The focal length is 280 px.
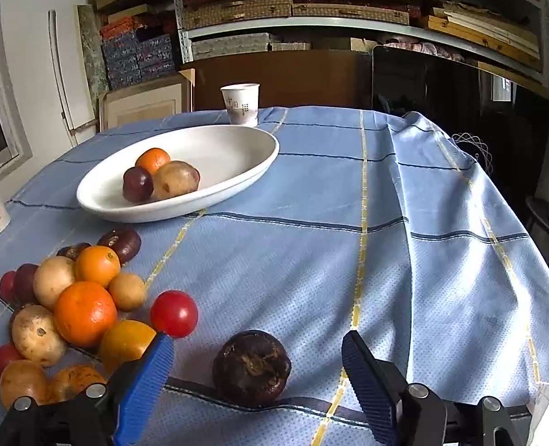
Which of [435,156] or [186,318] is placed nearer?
[186,318]

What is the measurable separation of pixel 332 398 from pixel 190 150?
1.270ft

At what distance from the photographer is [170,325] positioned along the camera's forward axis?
14.7 centimetres

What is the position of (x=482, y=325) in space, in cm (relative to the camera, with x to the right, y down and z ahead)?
(14.6, 6.3, 14.4)

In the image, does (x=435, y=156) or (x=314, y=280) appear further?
(x=435, y=156)

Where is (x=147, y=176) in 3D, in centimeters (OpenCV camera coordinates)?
(-13.6, -5.4, 27.9)

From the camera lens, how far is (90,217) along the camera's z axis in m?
0.29

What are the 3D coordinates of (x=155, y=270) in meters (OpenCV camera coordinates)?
(-0.097, 0.037, 0.211)

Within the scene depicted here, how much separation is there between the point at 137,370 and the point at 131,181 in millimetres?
242

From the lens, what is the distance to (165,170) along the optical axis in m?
0.26

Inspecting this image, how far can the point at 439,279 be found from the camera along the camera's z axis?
182 millimetres

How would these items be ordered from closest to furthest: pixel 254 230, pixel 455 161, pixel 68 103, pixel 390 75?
pixel 254 230
pixel 455 161
pixel 390 75
pixel 68 103

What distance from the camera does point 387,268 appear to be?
187 millimetres

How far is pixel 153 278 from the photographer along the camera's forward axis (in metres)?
0.20

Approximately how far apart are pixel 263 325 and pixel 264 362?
41 mm

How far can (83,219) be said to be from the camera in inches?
11.44

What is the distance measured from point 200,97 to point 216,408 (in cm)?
145.3

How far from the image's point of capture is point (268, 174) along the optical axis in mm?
335

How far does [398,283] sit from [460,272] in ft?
0.21

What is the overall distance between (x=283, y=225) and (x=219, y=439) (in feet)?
0.60

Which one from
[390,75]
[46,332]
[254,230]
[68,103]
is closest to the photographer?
[46,332]

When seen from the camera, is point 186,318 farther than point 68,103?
No

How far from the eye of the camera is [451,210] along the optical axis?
253 mm
